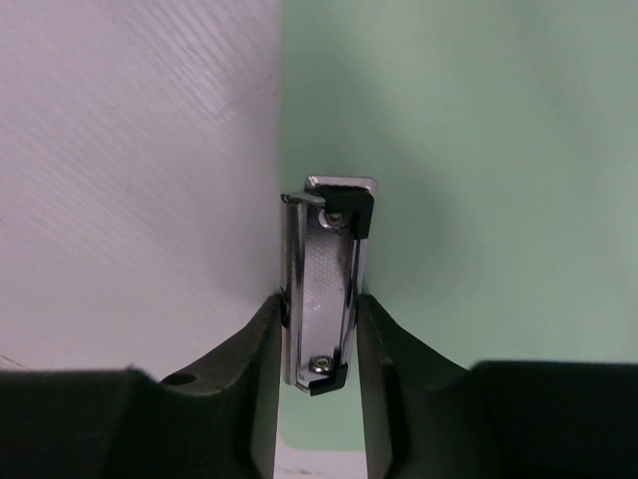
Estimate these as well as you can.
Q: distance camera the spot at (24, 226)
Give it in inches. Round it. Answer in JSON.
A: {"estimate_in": 5}
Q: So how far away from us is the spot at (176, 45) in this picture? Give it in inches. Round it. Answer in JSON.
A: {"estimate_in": 4}
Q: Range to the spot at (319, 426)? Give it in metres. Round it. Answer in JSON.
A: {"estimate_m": 0.20}
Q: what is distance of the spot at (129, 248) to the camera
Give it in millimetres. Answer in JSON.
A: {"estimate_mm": 129}
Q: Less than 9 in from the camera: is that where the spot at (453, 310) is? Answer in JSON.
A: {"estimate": true}
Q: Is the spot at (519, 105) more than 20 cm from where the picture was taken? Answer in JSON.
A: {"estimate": false}
